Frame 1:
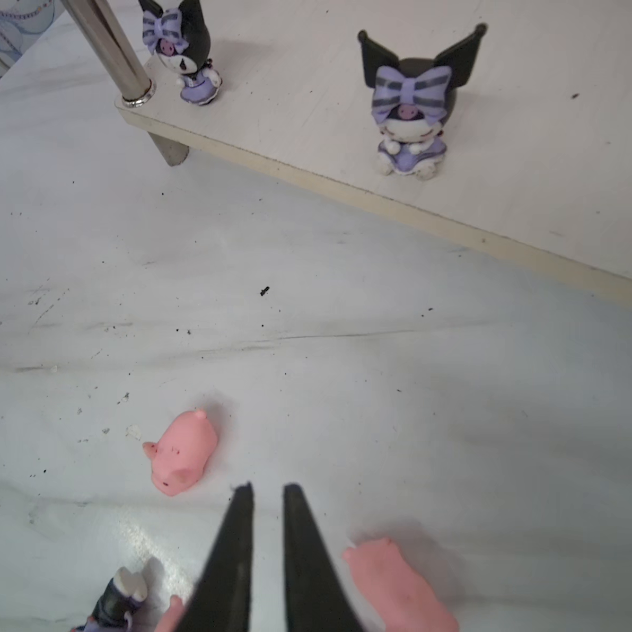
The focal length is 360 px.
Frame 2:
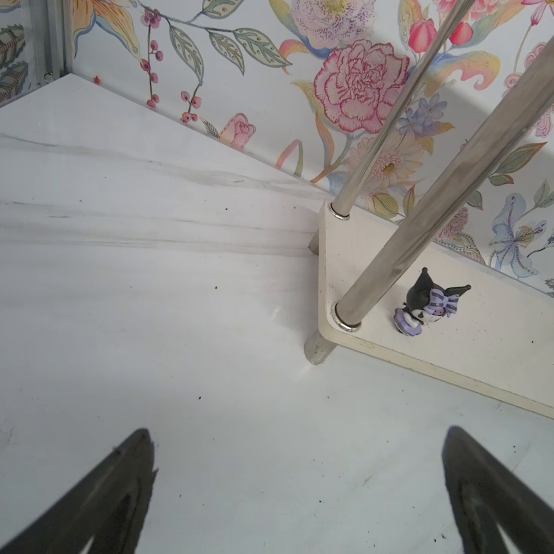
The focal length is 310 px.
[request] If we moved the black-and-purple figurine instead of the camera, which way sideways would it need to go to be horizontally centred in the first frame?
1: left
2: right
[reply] 2
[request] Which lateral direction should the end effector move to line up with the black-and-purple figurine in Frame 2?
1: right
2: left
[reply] 1
